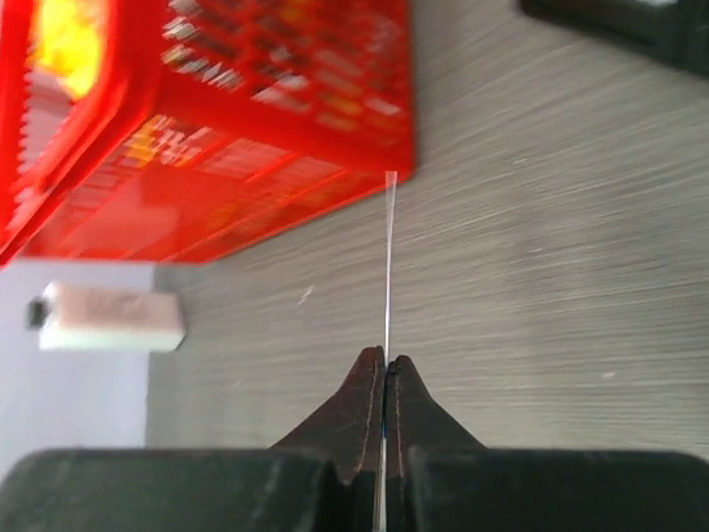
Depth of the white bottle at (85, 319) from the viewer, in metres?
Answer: 0.626 m
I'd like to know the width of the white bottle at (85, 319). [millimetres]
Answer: 75 mm
